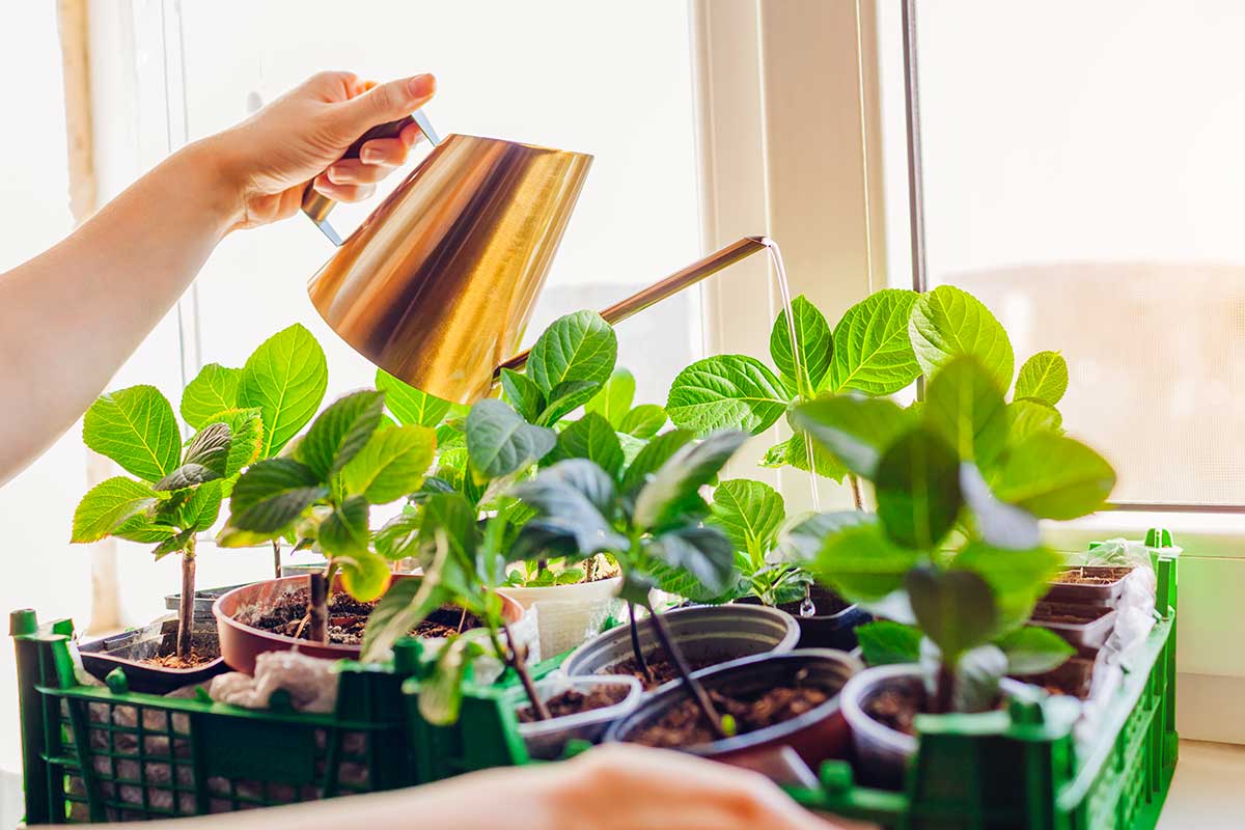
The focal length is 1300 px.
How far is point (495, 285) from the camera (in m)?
0.820
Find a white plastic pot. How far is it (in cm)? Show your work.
Location: (569, 611)
Opposite edges: (536, 617), (617, 601)
Size in pixels = sqrt((617 - 536)**2 + (617 - 601)**2) = 83 px
Physical size ~ 5.5 cm
Depth = focal length * physical size / size in pixels = 1300 * 5.5 / 83 = 86.1 cm
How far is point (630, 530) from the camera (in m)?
0.656
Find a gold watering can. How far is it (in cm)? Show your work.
Location: (463, 261)
Opposite edges: (313, 303), (762, 239)
Size in pixels = sqrt((762 - 313)**2 + (303 - 239)**2) = 454 px
Physical size ~ 28.2 cm
Depth = focal length * physical size / size in pixels = 1300 * 28.2 / 454 = 80.7 cm
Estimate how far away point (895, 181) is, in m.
1.075
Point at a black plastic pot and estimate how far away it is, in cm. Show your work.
Location: (148, 648)
Opposite edges: (82, 659), (223, 660)
Size in pixels = sqrt((223 - 82)**2 + (660 - 659)**2) = 141 px
Physical size ~ 9.3 cm
Depth = focal length * physical size / size in pixels = 1300 * 9.3 / 141 = 85.7 cm
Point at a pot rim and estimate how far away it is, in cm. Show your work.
Location: (319, 646)
Opposite edges: (214, 616), (525, 611)
Size in pixels = sqrt((525 - 214)**2 + (616 - 611)**2) = 311 px
Physical size ~ 18.7 cm
Depth = focal length * physical size / size in pixels = 1300 * 18.7 / 311 = 78.2 cm
